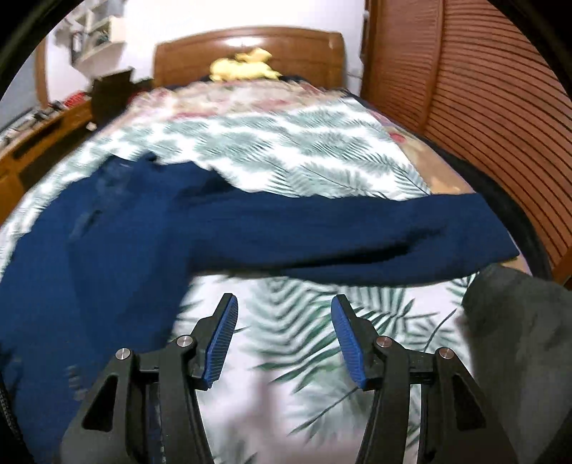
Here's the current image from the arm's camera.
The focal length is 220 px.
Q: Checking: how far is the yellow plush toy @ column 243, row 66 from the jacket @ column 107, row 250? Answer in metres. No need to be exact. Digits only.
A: 1.44
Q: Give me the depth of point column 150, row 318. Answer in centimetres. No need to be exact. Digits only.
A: 16
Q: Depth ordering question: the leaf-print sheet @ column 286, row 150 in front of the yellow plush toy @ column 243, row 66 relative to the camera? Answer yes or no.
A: yes
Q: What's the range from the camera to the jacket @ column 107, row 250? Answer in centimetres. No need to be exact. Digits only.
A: 22
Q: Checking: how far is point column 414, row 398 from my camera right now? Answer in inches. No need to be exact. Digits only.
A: 5
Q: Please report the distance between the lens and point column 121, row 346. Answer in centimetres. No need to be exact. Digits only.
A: 14
